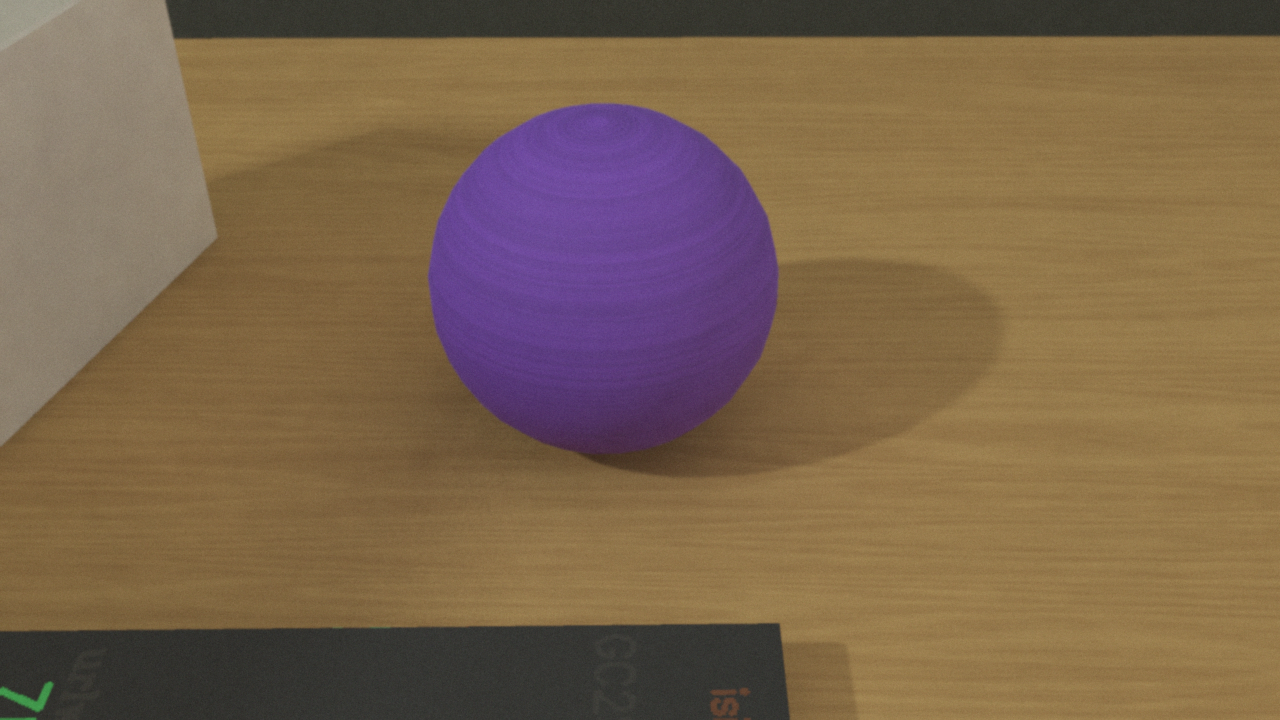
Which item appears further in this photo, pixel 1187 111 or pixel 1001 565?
pixel 1187 111

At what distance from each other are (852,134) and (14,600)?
9.64 inches

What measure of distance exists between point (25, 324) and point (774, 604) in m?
0.161

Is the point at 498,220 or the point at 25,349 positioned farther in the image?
the point at 25,349

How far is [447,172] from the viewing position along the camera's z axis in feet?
1.238

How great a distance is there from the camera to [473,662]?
22.2 cm

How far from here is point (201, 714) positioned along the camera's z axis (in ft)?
0.703

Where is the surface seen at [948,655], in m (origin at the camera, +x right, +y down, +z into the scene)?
(0.052, 0.050, 0.236)

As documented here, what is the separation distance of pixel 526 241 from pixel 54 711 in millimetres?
105

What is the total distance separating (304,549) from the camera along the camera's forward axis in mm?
260

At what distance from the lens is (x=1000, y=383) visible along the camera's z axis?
0.976 ft

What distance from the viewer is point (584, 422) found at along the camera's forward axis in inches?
9.87

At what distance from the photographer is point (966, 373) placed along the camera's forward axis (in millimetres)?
300

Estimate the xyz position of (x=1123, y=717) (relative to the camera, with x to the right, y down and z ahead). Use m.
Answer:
(0.077, 0.057, 0.225)

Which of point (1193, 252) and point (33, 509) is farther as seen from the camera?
point (1193, 252)

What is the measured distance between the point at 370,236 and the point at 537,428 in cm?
11.4

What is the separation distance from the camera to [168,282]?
13.09 inches

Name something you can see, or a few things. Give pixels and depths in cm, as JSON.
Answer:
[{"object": "ball", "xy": [603, 278], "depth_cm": 23.7}]
